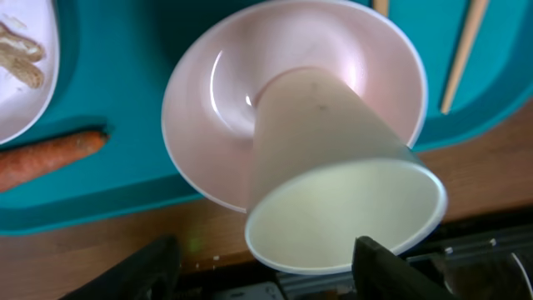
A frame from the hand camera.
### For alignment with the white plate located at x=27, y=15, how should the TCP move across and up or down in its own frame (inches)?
Left 4.5 in / up 2.9 in

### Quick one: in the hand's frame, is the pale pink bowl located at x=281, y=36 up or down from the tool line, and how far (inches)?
Up 2.5 in

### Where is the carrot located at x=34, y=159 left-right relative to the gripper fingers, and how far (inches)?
Left 5.7 in

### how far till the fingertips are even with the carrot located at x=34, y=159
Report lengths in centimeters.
7.6 cm

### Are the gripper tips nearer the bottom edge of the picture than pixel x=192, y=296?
No

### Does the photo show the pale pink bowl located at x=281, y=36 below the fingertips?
No

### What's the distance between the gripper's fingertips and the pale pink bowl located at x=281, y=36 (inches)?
4.2 in

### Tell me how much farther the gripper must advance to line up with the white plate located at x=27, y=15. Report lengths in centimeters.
7.3 cm

